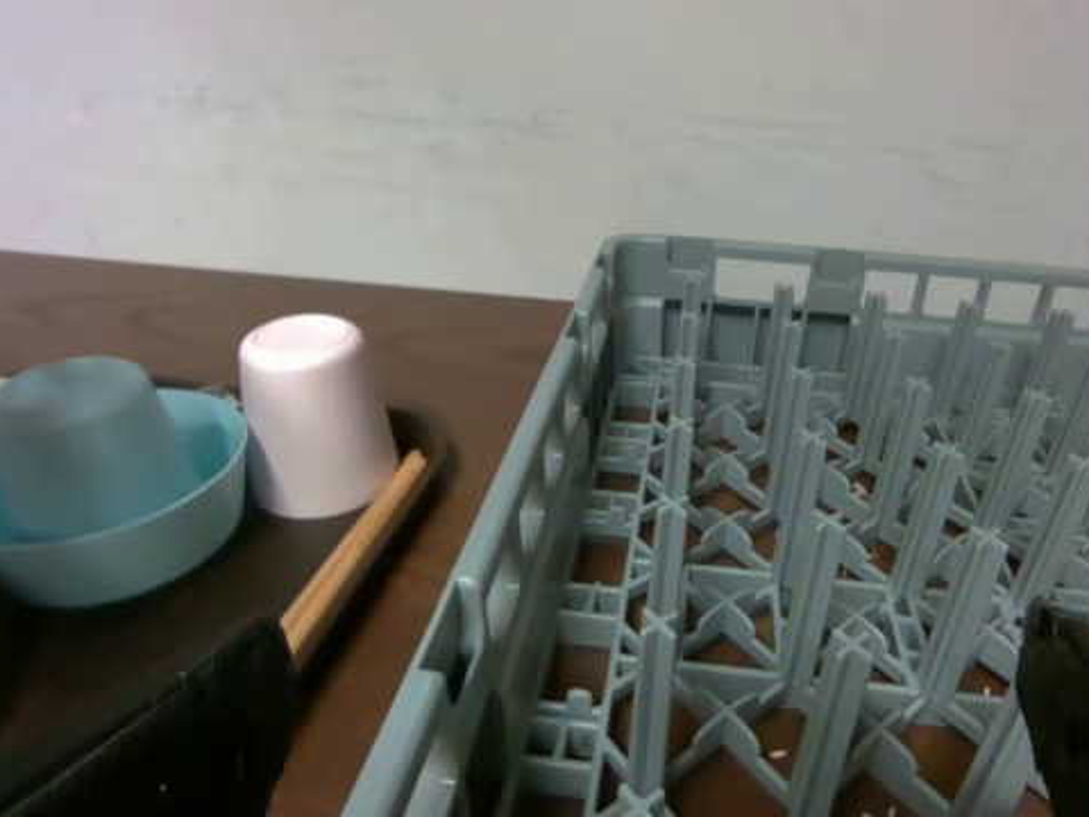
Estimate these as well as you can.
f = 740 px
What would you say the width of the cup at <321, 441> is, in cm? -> 5.9 cm.
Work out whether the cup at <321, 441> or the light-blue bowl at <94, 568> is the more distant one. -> The cup.
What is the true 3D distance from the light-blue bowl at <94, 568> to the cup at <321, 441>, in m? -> 0.099 m.
